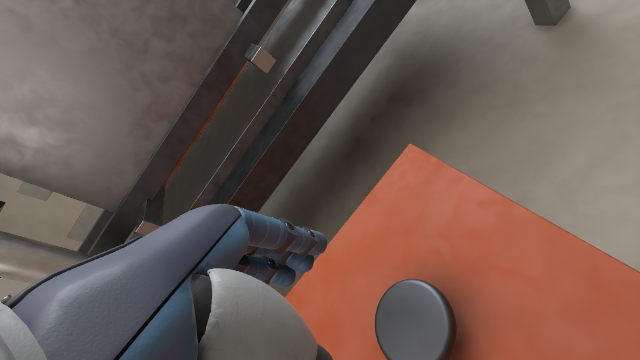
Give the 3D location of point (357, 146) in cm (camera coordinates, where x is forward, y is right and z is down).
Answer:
(188.2, 23.2, -20.7)

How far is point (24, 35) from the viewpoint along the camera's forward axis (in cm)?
82.6

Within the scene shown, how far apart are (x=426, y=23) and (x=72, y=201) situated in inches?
128.78

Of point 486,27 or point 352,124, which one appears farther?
point 352,124

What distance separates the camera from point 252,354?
0.072 m

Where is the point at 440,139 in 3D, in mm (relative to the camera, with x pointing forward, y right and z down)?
(1439, 571, -192)

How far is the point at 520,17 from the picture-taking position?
1.421 metres

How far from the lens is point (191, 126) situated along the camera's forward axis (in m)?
1.046

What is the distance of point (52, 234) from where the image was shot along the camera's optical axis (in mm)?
2828

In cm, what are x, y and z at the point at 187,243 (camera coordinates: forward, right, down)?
(8.3, -3.6, 1.7)

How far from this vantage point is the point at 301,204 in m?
2.042

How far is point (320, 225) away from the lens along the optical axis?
5.898 feet

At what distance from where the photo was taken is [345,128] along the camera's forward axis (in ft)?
6.790

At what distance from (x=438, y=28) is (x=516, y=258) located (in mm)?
1990

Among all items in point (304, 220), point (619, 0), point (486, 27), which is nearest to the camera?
point (619, 0)

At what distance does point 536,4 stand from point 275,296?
5.384 feet

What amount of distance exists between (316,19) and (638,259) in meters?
1.197

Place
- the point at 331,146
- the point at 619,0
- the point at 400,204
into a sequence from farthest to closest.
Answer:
the point at 331,146 → the point at 619,0 → the point at 400,204

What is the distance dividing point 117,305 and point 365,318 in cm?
21.8

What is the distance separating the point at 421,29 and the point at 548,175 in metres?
1.322

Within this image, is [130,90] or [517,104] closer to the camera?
[130,90]

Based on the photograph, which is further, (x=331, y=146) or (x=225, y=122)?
(x=331, y=146)

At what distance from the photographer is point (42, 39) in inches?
33.17
